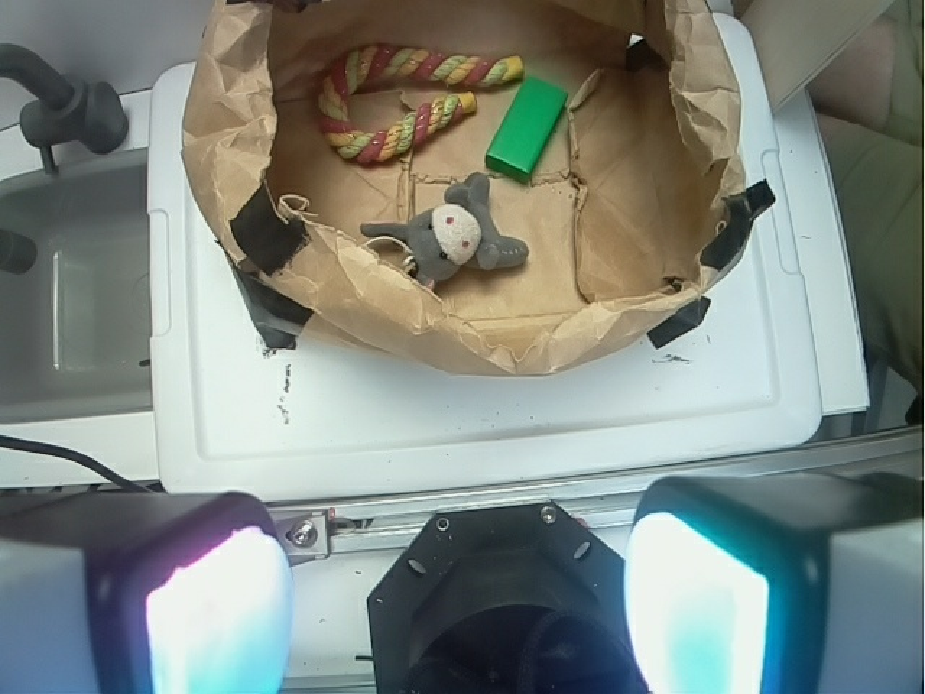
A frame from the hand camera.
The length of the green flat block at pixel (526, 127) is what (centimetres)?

6.4 centimetres

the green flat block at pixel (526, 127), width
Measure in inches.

1.2 inches

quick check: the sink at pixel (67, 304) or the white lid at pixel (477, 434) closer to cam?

the white lid

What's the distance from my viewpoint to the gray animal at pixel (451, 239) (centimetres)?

25.1 centimetres

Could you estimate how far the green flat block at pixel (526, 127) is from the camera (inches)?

11.2 inches

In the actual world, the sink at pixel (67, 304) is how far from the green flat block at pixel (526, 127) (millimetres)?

338 millimetres

